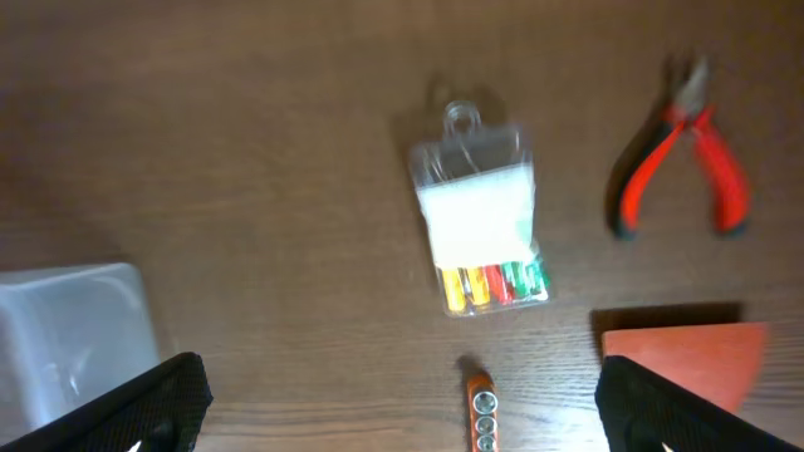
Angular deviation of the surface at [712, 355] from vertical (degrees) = 89
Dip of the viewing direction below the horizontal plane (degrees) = 80
